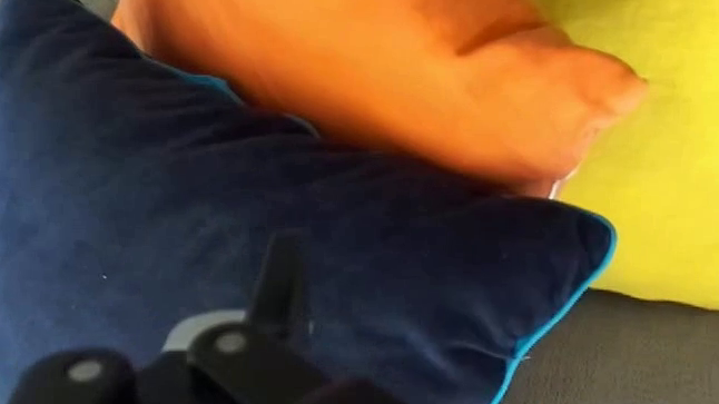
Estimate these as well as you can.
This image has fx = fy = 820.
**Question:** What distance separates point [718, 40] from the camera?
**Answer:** About 449 mm

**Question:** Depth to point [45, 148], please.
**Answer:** About 459 mm

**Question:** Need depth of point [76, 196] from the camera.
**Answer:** About 449 mm

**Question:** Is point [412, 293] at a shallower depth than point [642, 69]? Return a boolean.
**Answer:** True

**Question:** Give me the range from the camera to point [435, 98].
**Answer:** About 411 mm

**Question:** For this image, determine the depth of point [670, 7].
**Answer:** About 442 mm

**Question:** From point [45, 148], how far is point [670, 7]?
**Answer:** About 357 mm

